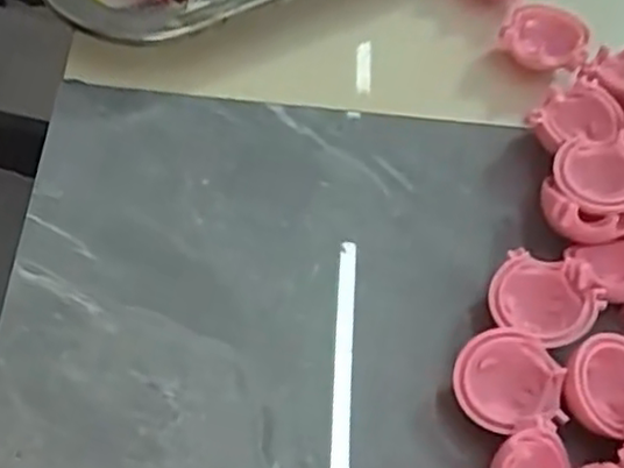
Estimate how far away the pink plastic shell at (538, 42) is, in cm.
27.6
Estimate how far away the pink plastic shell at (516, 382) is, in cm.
21.5
